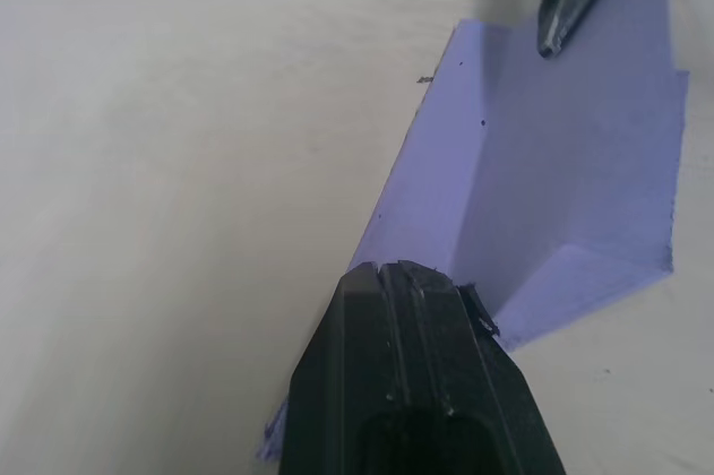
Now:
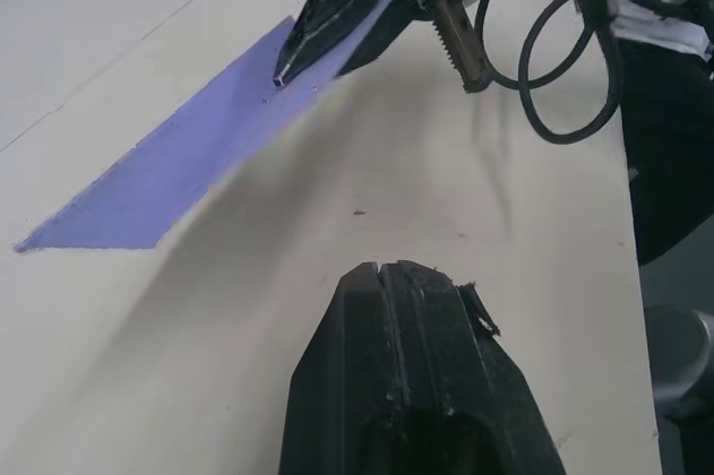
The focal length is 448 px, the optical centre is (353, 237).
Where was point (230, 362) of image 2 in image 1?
[210, 357]
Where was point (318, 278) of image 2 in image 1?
[367, 170]
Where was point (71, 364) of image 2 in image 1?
out of view
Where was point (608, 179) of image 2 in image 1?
out of view
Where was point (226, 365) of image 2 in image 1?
[203, 365]
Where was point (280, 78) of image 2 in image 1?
moved
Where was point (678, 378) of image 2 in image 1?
out of view
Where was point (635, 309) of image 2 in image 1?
out of view
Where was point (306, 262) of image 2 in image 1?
[338, 143]
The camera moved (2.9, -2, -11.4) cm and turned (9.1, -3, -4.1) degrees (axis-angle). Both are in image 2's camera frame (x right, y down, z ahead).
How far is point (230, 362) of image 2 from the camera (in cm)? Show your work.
Match in image 1: (210, 357)
Lens distortion: small
Without the rotation = (210, 357) rotated by (-9.1, 3, 4.1) degrees = (217, 424)
Disparity in y = 424 − 362 = 62 px
Pixels from centre = 424 − 237 = 187 px
Depth = (focal length × move down − pixels from centre × move ahead) / disparity = (448 × (-2) − 187 × (-11.4)) / 62 = (-896 − (-2131.8)) / 62 = 1235.8 / 62 = 19.9 cm
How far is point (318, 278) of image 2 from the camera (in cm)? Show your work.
Match in image 1: (367, 170)
Lens distortion: small
Without the rotation = (367, 170) rotated by (-9.1, 3, 4.1) degrees = (392, 244)
Disparity in x = 392 − 318 = 74 px
Pixels from centre = 392 − 353 = 39 px
Depth = (focal length × move right − pixels from centre × move ahead) / disparity = (448 × 2.9 − 39 × (-11.4)) / 74 = (1299.2 − (-444.6)) / 74 = 1743.8 / 74 = 23.6 cm
